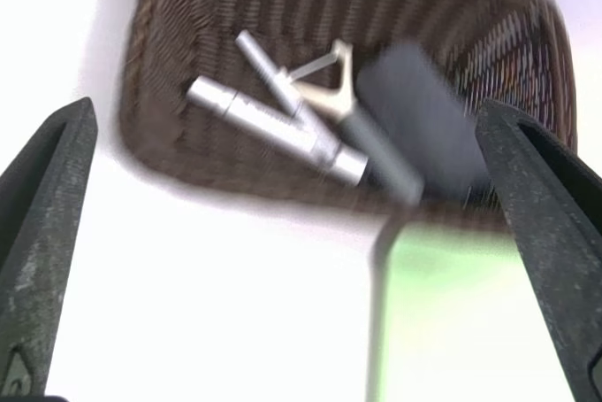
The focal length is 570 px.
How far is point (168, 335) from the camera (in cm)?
39.0
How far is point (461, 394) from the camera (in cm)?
39.6
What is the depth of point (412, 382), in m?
0.395
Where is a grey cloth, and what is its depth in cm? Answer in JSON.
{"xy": [410, 99], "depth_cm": 46.1}
